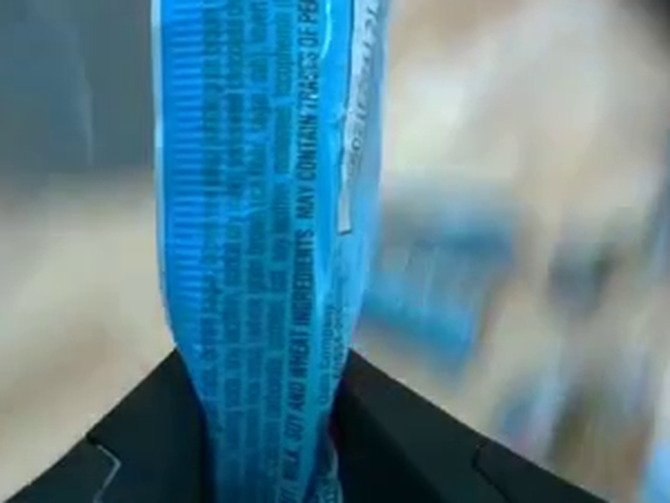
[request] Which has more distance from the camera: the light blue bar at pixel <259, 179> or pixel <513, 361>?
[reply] Pixel <513, 361>.
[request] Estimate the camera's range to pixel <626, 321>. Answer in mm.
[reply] 475 millimetres.
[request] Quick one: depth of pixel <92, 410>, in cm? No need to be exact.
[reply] 26 centimetres.
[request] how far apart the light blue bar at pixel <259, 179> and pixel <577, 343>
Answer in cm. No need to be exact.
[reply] 39 centimetres.
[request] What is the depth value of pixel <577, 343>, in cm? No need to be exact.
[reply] 44 centimetres.
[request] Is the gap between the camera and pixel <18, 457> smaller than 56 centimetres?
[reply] Yes.
